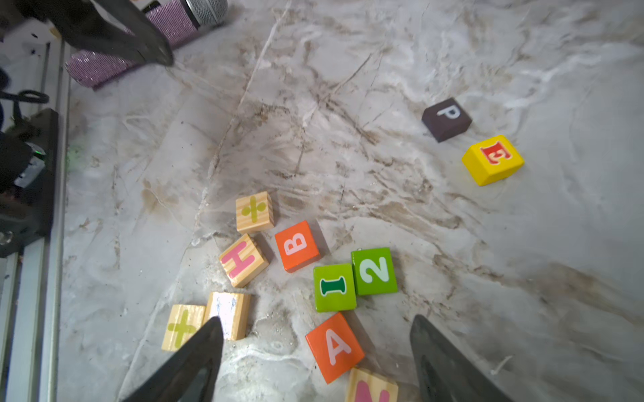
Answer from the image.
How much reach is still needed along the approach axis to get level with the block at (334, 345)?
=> Roughly 31 millimetres ahead of the tips.
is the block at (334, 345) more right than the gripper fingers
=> yes
